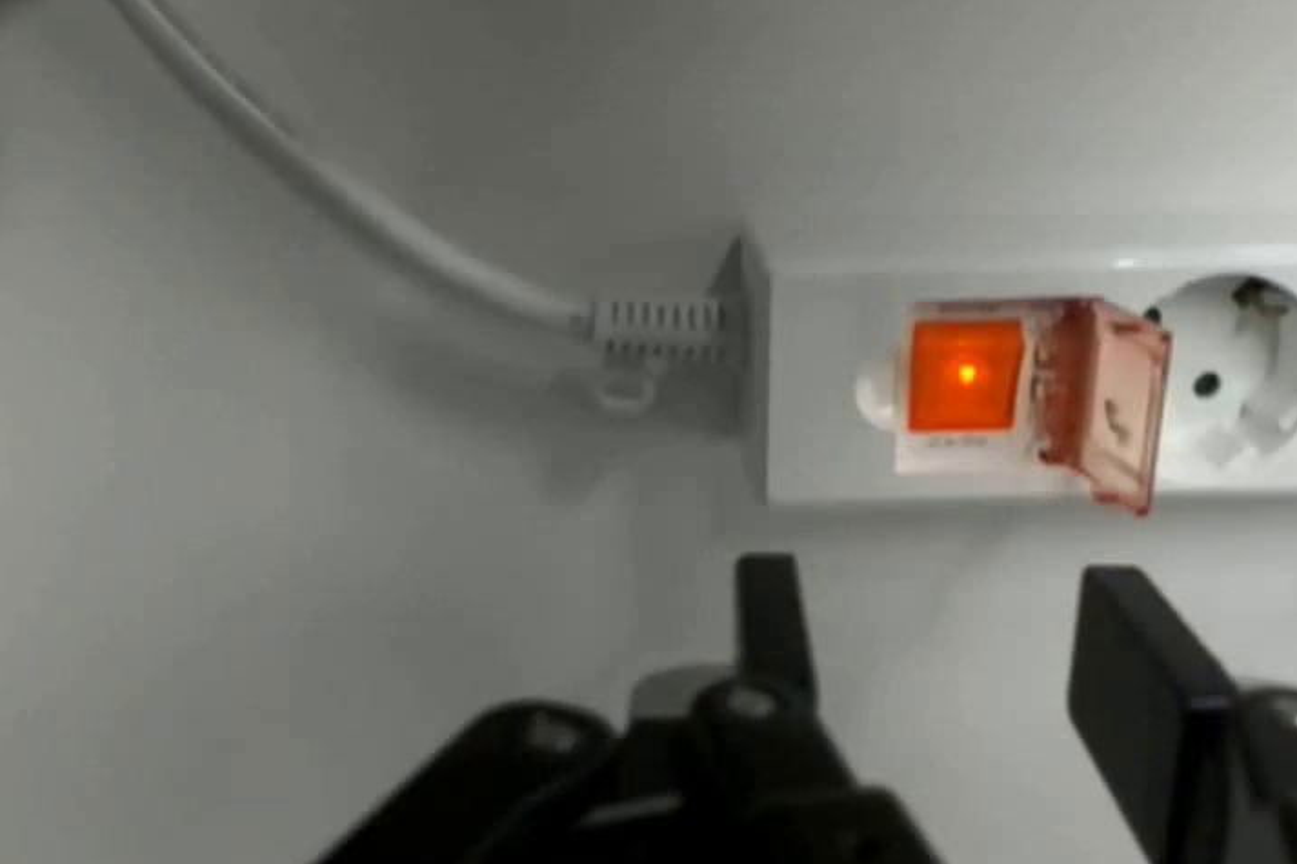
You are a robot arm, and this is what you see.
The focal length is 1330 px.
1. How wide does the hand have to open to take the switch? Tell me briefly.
The switch has a width of 0.9 in.
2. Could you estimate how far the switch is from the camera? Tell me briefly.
The switch has a depth from the camera of 10.1 in.
